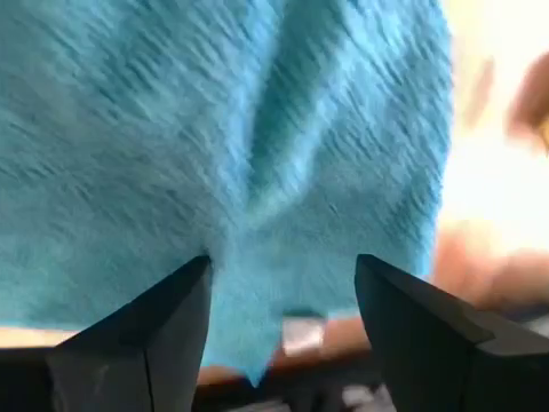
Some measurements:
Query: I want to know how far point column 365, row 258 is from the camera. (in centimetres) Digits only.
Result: 10.5
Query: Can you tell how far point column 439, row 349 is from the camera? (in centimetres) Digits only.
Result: 6.8
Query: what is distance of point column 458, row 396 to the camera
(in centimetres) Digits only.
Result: 6.4
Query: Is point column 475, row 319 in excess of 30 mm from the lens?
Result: yes
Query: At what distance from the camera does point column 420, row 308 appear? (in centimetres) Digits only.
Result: 7.4
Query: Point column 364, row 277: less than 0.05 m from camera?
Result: no
